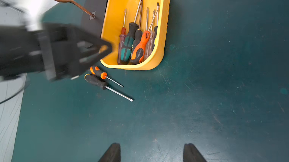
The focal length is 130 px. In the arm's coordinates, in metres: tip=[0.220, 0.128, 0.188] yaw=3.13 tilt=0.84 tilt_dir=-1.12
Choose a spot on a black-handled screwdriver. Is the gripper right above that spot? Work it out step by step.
Black-handled screwdriver: at (95, 81)
Spot straight below the gripper: (188, 131)
Offset right in the image ≈ -0.250 m
Offset up in the image ≈ 0.118 m
Image right, in the arm's axes = (cos(yaw), sin(yaw)) = (cos(3.13), sin(3.13)) = (-1.000, 0.012)
Image up, in the arm's axes = (-sin(yaw), cos(yaw)) = (-0.012, -1.000)
Move = offset right * image right + offset up * image up = -0.250 * (-1.000, 0.012) + 0.118 * (-0.012, -1.000) = (0.249, -0.121) m
Goal = tip + move = (0.220, 0.128) + (0.249, -0.121) = (0.469, 0.007) m
Length of the move = sqrt(0.249^2 + (-0.121)^2) = 0.277 m
Lined up (within 0.02 m)? 0.277 >= 0.02, so no
